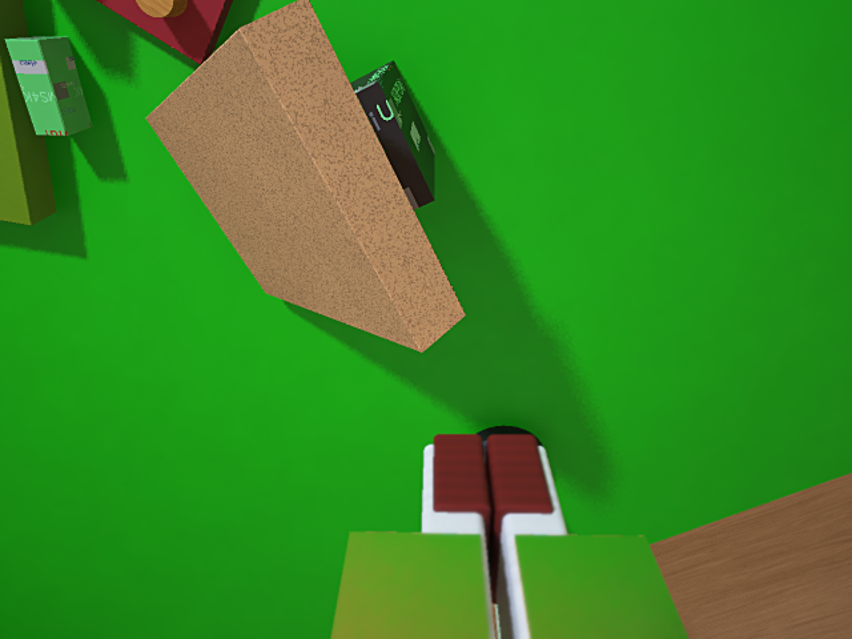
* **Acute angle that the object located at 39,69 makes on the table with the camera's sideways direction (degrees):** 89 deg
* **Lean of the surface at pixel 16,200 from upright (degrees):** 90 deg
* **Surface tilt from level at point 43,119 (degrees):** 0 deg
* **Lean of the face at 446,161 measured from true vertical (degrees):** 90 deg
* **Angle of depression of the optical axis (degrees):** 60 deg
